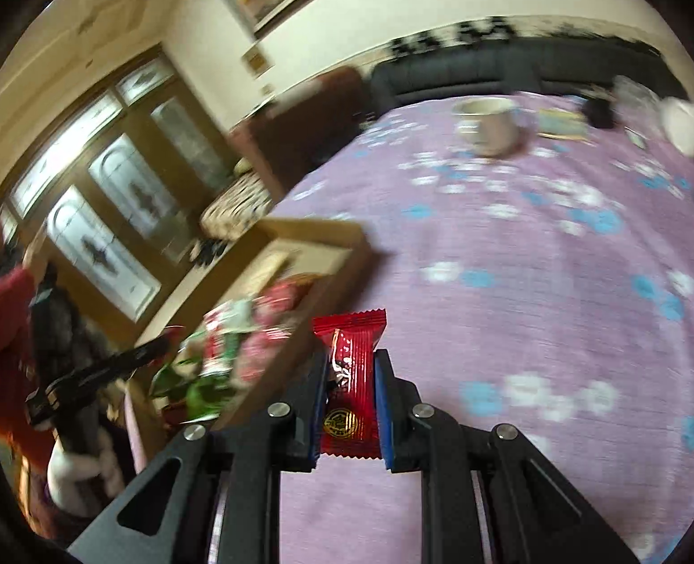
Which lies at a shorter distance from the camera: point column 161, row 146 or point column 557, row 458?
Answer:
point column 557, row 458
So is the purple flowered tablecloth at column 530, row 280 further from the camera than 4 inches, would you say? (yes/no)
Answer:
yes
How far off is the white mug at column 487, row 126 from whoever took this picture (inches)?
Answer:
10.0
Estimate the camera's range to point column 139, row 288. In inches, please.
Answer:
94.2
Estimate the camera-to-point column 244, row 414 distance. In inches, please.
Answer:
7.0
